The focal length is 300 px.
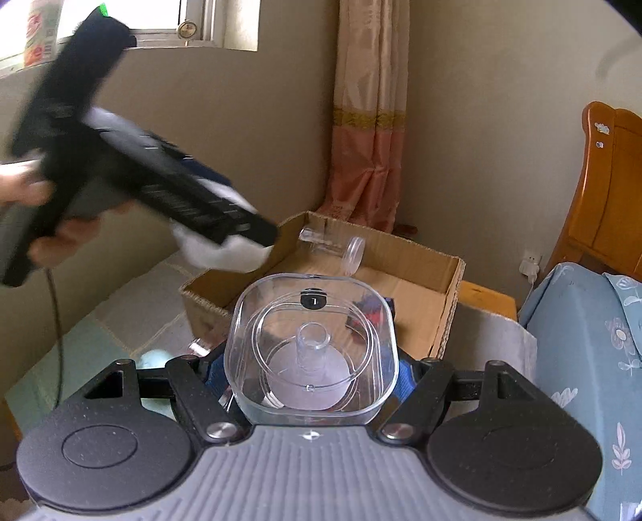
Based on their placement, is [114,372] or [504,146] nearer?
[114,372]

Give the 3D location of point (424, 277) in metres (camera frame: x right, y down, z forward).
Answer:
(0.167, 0.004, 0.414)

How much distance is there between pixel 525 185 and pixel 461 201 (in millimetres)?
289

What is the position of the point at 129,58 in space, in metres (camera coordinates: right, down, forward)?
(-0.279, -0.336, 0.308)

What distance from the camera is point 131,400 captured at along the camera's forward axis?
6.1cm

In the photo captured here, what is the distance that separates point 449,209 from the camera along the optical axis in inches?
44.70

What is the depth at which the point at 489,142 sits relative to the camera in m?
0.917

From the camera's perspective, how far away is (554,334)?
0.652 metres

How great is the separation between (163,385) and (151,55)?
0.514 meters

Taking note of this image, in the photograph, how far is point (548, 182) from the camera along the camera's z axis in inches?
33.28

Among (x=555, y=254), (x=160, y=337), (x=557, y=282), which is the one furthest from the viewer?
(x=555, y=254)

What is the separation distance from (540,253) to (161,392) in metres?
1.376

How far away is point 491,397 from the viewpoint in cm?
6.4

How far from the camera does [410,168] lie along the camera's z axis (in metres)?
1.139

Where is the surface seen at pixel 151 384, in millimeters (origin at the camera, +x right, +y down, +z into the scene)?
(-50, 35, 82)

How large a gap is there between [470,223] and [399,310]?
96.0cm

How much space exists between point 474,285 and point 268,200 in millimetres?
572

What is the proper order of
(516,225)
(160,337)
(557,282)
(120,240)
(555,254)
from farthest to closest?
(516,225) → (555,254) → (557,282) → (120,240) → (160,337)

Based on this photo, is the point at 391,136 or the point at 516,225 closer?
the point at 391,136

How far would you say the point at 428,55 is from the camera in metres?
0.854

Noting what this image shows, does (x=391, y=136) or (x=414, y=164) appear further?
(x=414, y=164)

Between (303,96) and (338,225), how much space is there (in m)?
0.535

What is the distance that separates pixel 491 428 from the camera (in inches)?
1.98
